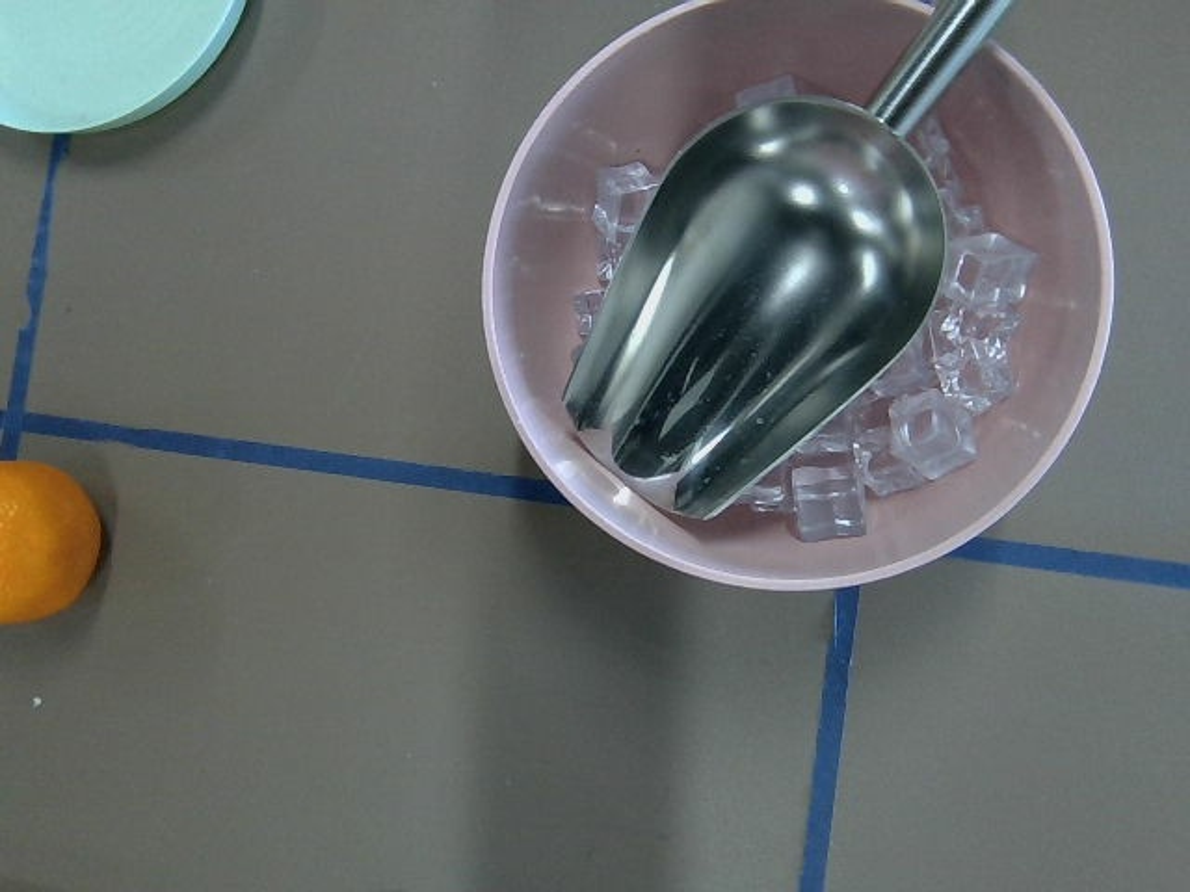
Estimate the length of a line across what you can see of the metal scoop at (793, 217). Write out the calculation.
Real span ≈ 9.5 cm
Edge pixels: (707, 131), (911, 335)
Span in pixels = √((911 - 707)² + (335 - 131)²) = 288 px
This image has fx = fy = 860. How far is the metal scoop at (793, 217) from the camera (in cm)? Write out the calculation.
Distance from the camera = focal length · real span / span in pixels = 860 · 9.5 / 288 = 28.4 cm
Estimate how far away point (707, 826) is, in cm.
36.9
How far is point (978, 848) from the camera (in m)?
0.354
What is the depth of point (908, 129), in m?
0.276
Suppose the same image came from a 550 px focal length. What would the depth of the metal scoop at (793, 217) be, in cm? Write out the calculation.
Distance from the camera = focal length · real span / span in pixels = 550 · 9.5 / 288 = 18.1 cm
